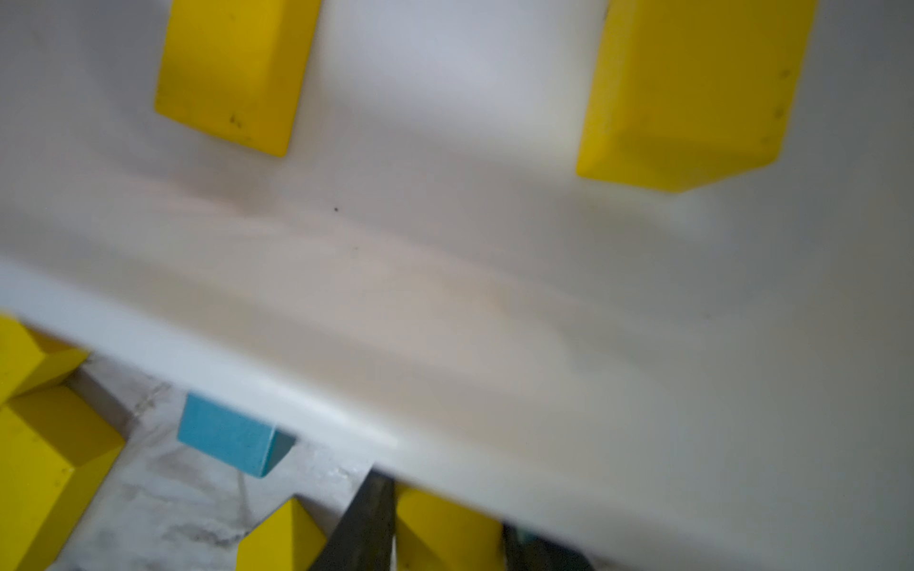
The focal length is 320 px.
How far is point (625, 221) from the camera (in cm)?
8.6
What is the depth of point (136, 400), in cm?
10.9
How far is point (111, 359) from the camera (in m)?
0.109
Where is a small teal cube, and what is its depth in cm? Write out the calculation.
Pixel: (227, 440)
Edges: (182, 414), (281, 459)
Size in pixels = sqrt((281 - 182)^2 + (459 - 414)^2) = 109 px
Physical size: about 2.9 cm
Distance = focal length * physical size / size in pixels = 320 * 2.9 / 109 = 8.5 cm
